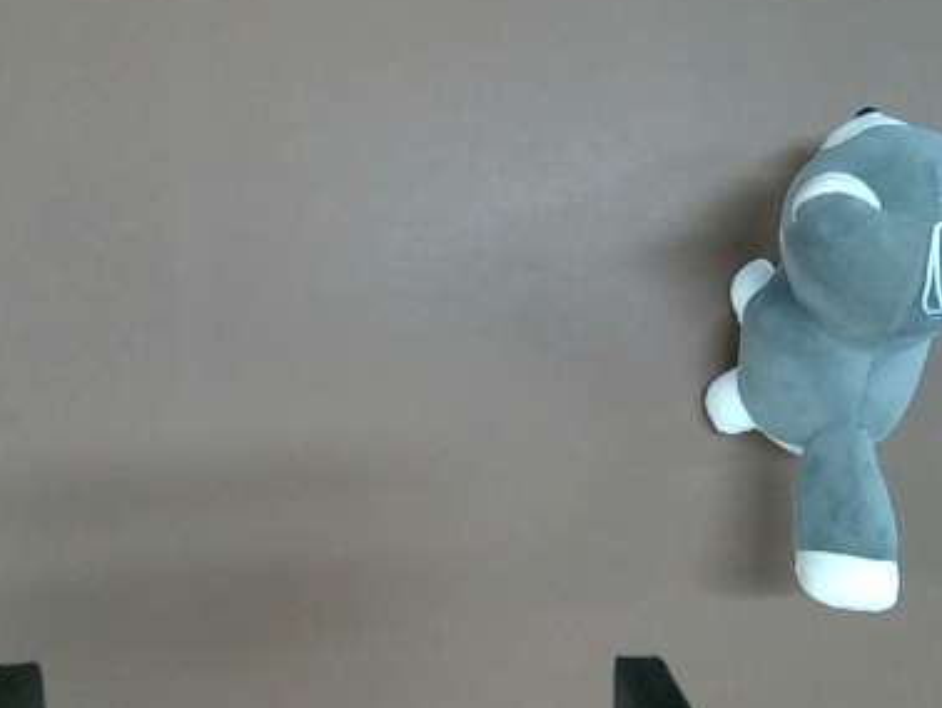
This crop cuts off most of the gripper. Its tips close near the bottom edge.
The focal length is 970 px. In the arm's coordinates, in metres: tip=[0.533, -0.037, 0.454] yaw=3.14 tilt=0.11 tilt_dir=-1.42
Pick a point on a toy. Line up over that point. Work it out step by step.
Toy: at (905, 228)
Where the gripper would land: (384, 415)
Error right in the picture ≈ 0.262 m
Error up in the picture ≈ 0.103 m
Picture right, in the arm's axes = (cos(yaw), sin(yaw)) = (cos(3.14), sin(3.14)) = (-1.000, 0.002)
Picture up, in the arm's axes = (-sin(yaw), cos(yaw)) = (-0.002, -1.000)
Move = error right * picture right + error up * picture up = 0.262 * (-1.000, 0.002) + 0.103 * (-0.002, -1.000) = (-0.262, -0.102) m
New position = tip + move = (0.533, -0.037) + (-0.262, -0.102) = (0.271, -0.139) m
Length of the move = sqrt((-0.262)^2 + (-0.102)^2) = 0.281 m
Lined up already (within 0.02 m)? 0.281 >= 0.02, so no
